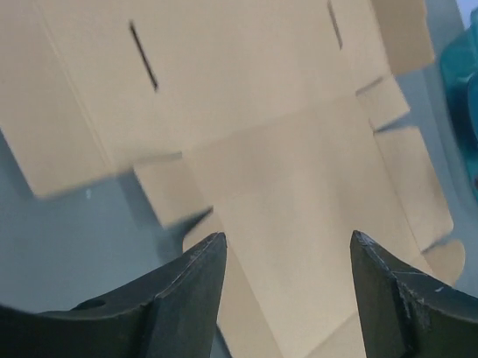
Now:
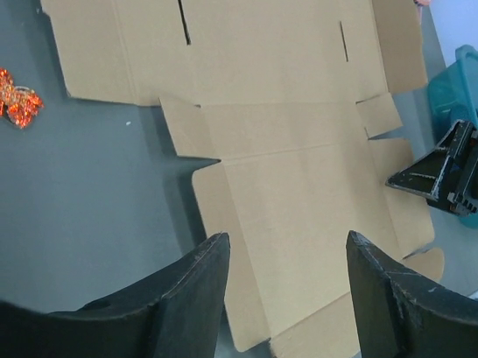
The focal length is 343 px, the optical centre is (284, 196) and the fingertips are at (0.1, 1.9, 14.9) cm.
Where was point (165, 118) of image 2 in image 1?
[142, 187]
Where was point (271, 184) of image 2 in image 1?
[271, 216]
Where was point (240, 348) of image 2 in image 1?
out of view
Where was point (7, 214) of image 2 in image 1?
out of view
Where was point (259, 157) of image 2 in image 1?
[255, 189]
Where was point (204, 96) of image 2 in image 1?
[184, 141]
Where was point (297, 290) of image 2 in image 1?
[310, 317]
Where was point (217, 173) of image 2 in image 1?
[210, 225]
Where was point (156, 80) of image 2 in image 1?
[128, 141]
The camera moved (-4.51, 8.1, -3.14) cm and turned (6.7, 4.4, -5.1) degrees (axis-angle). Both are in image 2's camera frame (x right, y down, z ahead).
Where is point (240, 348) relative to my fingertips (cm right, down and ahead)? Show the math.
In image 1: out of view, so can't triangulate
Depth ≈ 30.4 cm
Right of the camera ≈ -4.0 cm
Down from the camera ≈ 13.6 cm
Offset = (right, down, depth) - fingertips = (-4.0, 13.6, 30.4) - (0.1, 1.9, 14.9) = (-4.1, 11.7, 15.5) cm
Between the fingers? no
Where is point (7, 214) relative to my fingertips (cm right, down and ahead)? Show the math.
In image 1: out of view, so can't triangulate
Depth ≈ 22.9 cm
Right of the camera ≈ -18.8 cm
Down from the camera ≈ 1.2 cm
Offset = (right, down, depth) - fingertips = (-18.8, 1.2, 22.9) - (0.1, 1.9, 14.9) = (-18.9, -0.7, 8.0) cm
Between the fingers? no
